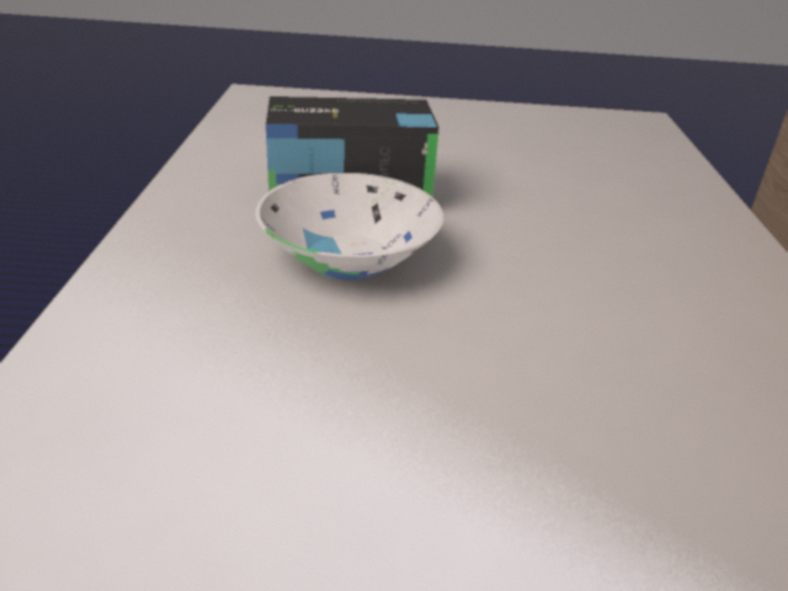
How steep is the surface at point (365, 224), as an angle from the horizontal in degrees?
45
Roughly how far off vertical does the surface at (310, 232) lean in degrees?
45
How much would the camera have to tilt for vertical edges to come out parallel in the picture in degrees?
33
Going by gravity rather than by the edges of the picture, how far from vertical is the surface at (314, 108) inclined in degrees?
90
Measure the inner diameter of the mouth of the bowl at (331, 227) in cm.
12.7
